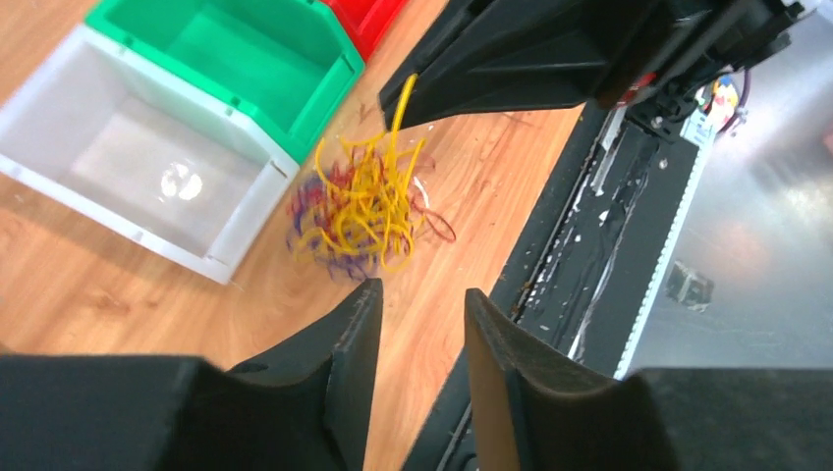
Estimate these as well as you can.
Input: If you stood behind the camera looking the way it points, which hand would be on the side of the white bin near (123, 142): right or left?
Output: Left.
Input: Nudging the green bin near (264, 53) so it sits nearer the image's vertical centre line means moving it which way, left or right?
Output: Right.
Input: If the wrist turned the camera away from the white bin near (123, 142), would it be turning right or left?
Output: Right.
